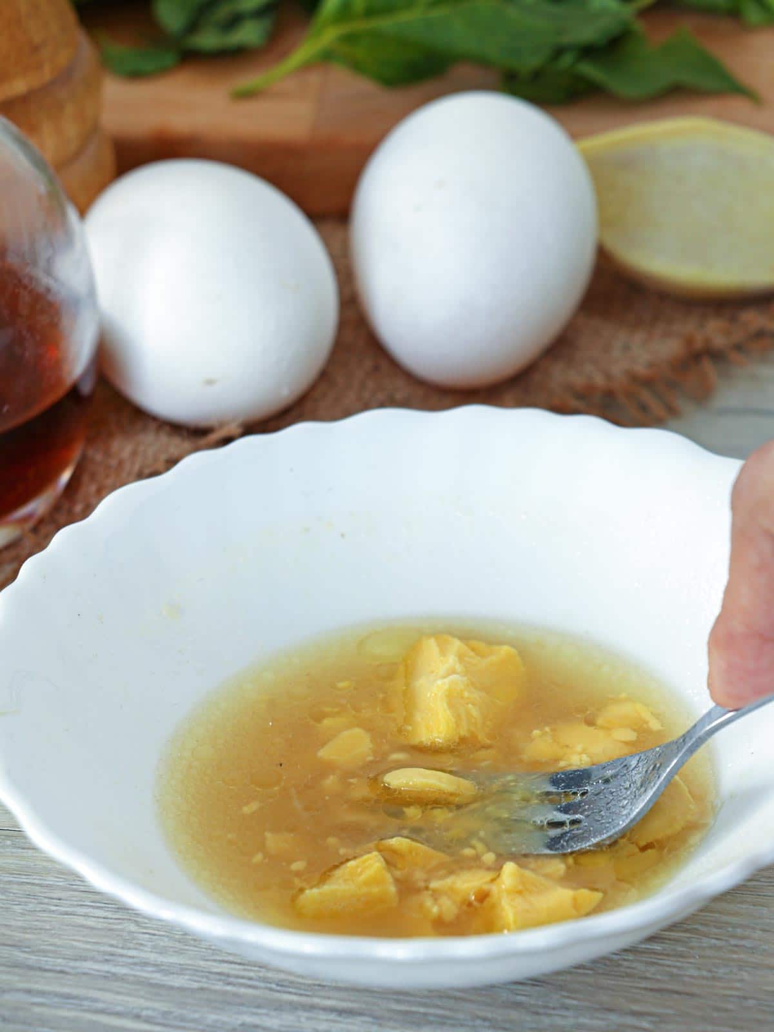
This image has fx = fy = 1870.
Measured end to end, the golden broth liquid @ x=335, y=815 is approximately 80 mm.
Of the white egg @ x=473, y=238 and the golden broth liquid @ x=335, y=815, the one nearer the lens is the golden broth liquid.
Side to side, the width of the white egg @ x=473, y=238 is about 46 mm.
